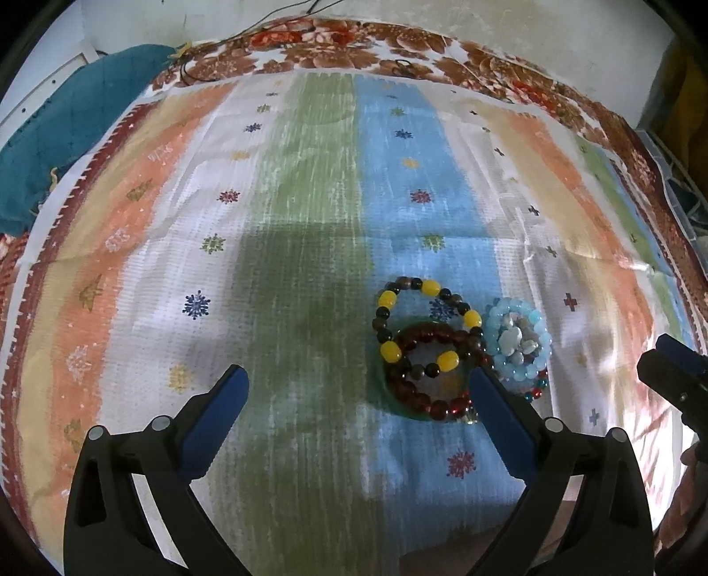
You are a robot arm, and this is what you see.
Prompt: Please compare the spot at pixel (x=221, y=262) and the spot at pixel (x=353, y=198) and say which is nearer to the camera.
Response: The spot at pixel (x=221, y=262) is closest.

Prompt: distance camera the spot at pixel (x=527, y=147)
Response: The camera is 34.5 centimetres from the spot at pixel (x=527, y=147).

Prompt: What's the distance between the spot at pixel (x=353, y=198) and the spot at pixel (x=388, y=303)?
Response: Close to 11.1 centimetres.

Prompt: I'm wondering how far the spot at pixel (x=317, y=280) is from the spot at pixel (x=386, y=230).
Response: They're about 7.5 centimetres apart.

Prompt: What is the depth value of the spot at pixel (x=386, y=230)?
Response: Roughly 22.9 centimetres from the viewpoint.

Prompt: Estimate the camera's range to the spot at pixel (x=317, y=280).
Response: Around 20.3 centimetres.

Prompt: distance camera the spot at pixel (x=527, y=388)
Response: 17.4 centimetres.

